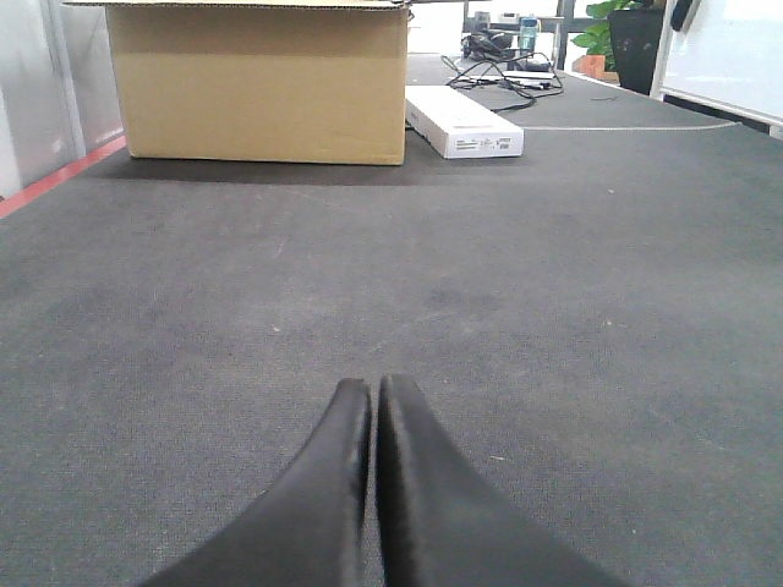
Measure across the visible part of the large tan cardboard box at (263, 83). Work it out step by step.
Real size ≈ 43.6 cm
Edges: (116, 83), (404, 83)
Apparent size = 404 − 116 = 288 px
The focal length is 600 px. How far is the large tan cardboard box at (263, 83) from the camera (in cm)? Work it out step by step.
Depth = focal length × real size ÷ apparent size = 600 × 43.6 ÷ 288 = 90.8 cm
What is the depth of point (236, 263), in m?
0.58
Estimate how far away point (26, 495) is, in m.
0.31
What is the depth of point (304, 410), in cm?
37.6
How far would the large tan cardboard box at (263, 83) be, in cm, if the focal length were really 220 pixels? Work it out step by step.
Depth = focal length × real size ÷ apparent size = 220 × 43.6 ÷ 288 = 33.3 cm
